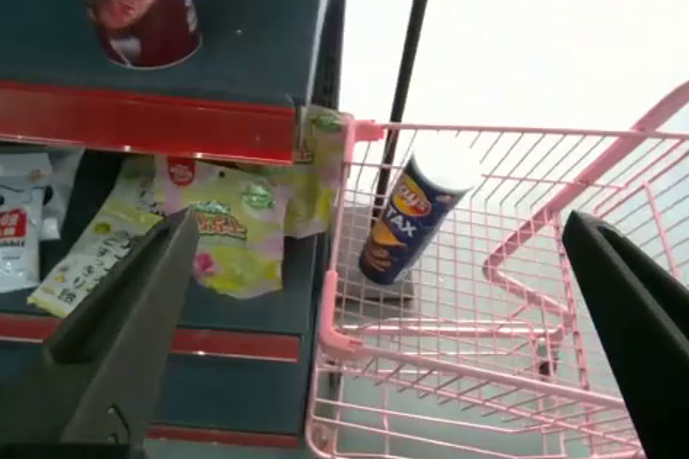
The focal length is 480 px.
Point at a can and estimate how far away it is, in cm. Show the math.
Location: (142, 9)
Endpoints: (95, 24), (197, 24)
Apparent span = 197 - 95 = 102 px
Real span ≈ 6.0 cm
Distance = focal length · real span / apparent span = 480 · 6.0 / 102 = 28.2 cm
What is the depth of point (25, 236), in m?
0.668
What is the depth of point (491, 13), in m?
2.115
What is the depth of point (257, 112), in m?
0.306
